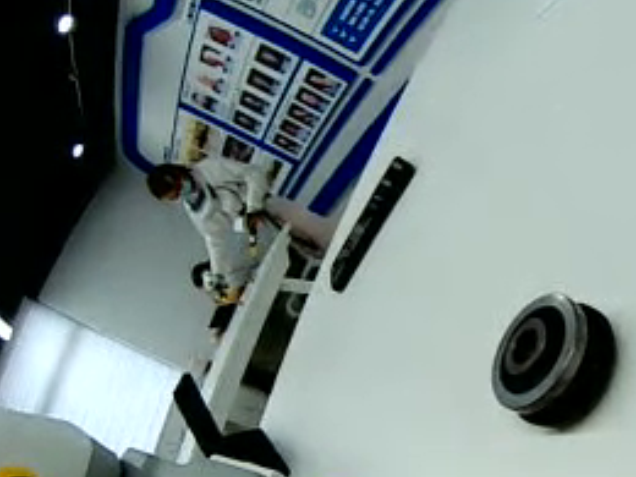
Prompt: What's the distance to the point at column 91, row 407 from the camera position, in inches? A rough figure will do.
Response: 145 in from the camera.

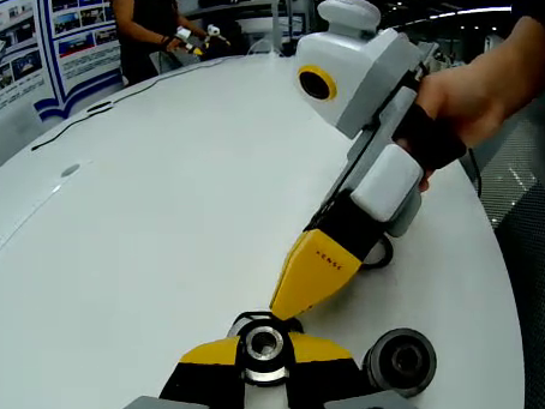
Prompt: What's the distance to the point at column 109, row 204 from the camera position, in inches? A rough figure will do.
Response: 10 in from the camera.

